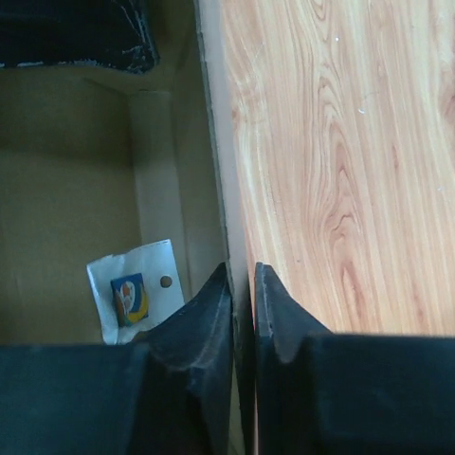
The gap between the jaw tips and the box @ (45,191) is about 14 centimeters.
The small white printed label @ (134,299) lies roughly 12 centimeters from the fingertips.
